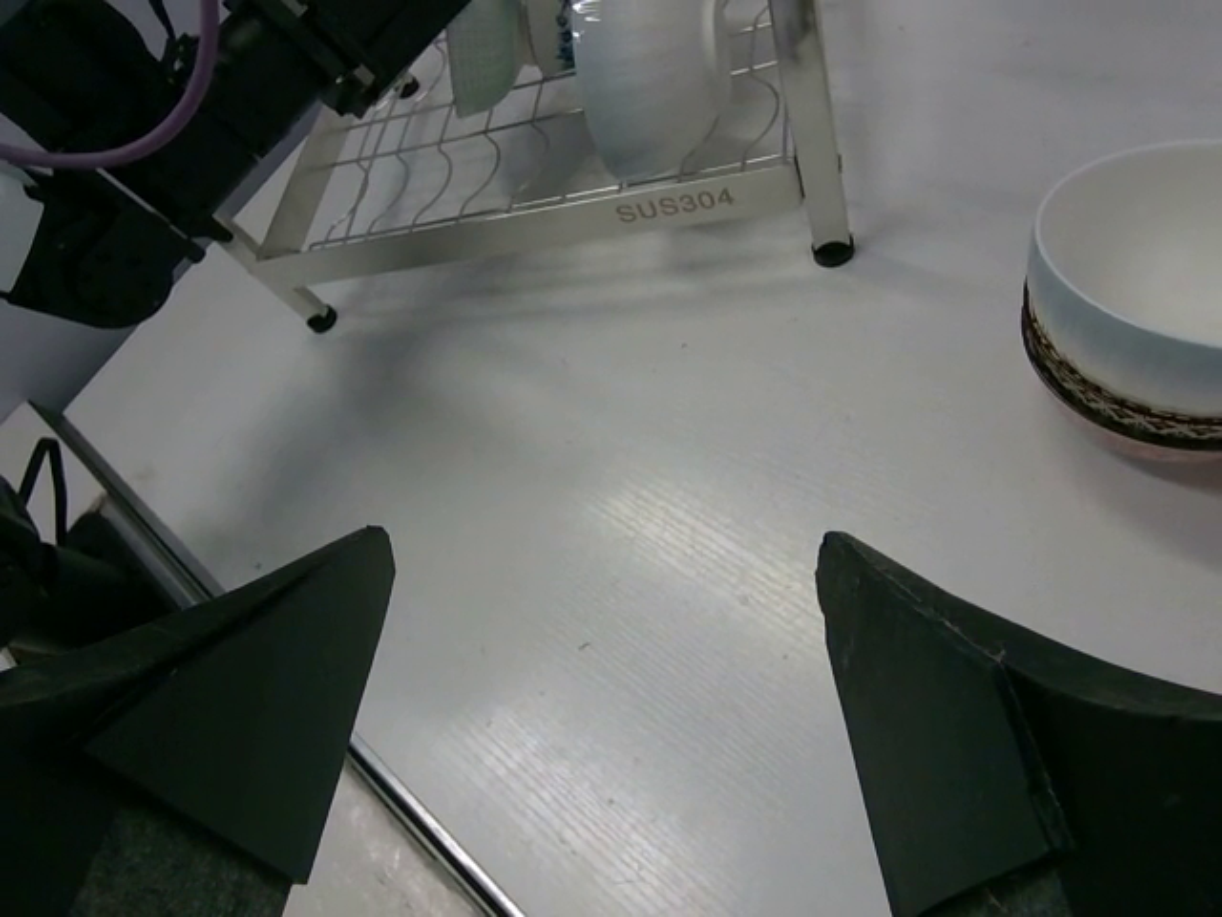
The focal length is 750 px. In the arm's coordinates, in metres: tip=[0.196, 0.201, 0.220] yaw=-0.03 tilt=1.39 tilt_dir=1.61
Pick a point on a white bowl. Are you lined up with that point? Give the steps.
White bowl: at (1127, 249)
Where the gripper would land if lowered straight down: (803, 721)
Offset right in the picture ≈ 0.156 m
Offset up in the picture ≈ 0.154 m
Picture right, in the arm's axes = (cos(yaw), sin(yaw)) = (cos(-0.03), sin(-0.03)) = (1.000, -0.030)
Picture up, in the arm's axes = (-sin(yaw), cos(yaw)) = (0.030, 1.000)
Move = offset right · picture right + offset up · picture up = 0.156 · (1.000, -0.030) + 0.154 · (0.030, 1.000) = (0.161, 0.149) m
New position = tip + move = (0.196, 0.201) + (0.161, 0.149) = (0.357, 0.350) m
Distance to move = √(0.161² + 0.149²) = 0.219 m
Lined up (within 0.02 m)? 0.219 ≥ 0.02, so no
